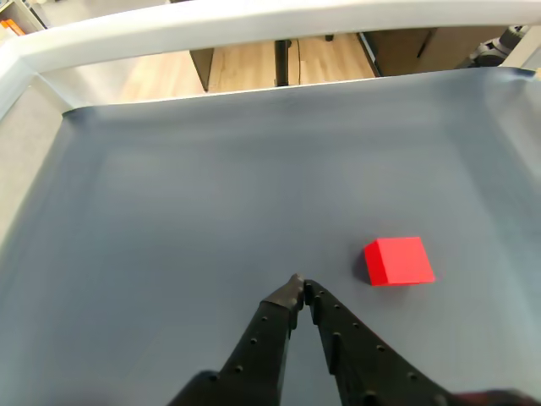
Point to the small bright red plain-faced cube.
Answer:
[398, 260]

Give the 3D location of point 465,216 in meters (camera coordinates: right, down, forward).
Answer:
(0.199, 0.014, 0.205)

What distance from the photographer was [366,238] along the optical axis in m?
0.205

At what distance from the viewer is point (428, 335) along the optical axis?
16.9 centimetres

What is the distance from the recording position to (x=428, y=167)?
0.756 feet

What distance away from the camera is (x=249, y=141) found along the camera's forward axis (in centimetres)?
27.0

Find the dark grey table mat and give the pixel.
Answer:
(187, 220)

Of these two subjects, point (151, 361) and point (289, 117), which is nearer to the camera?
point (151, 361)

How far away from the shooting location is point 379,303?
18.1 cm

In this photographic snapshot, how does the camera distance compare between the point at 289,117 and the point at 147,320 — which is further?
the point at 289,117

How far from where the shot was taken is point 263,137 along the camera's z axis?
0.270 meters

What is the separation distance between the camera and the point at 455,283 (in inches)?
7.17

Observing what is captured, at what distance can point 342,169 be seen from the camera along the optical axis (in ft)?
0.787

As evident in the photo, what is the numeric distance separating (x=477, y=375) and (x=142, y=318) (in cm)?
28.2

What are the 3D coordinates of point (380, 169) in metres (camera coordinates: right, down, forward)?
(0.131, -0.037, 0.235)

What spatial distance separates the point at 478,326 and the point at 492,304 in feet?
0.079

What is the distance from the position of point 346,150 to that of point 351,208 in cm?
7.6

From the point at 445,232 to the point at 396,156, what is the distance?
9.3 cm

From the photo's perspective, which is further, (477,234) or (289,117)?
(289,117)
